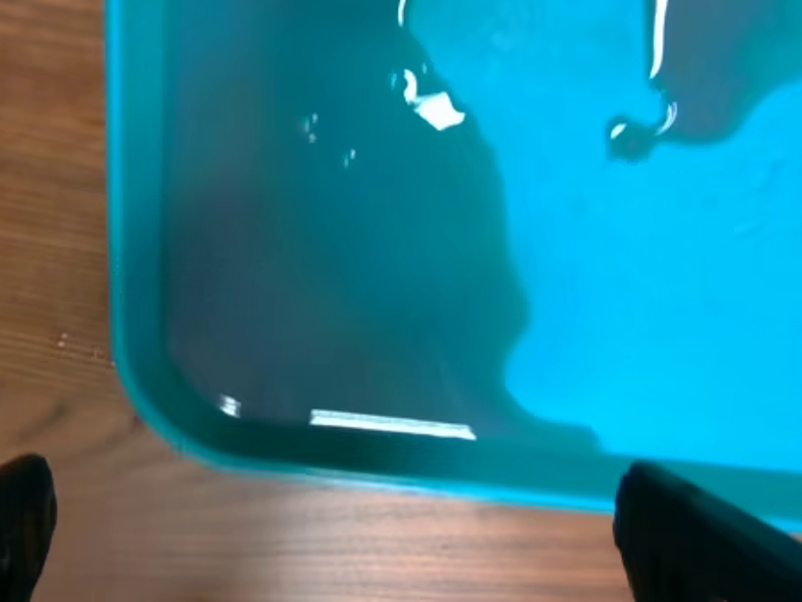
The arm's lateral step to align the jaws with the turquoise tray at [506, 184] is 5.5 centimetres to the right.
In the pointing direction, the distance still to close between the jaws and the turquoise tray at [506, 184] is 11.1 centimetres.
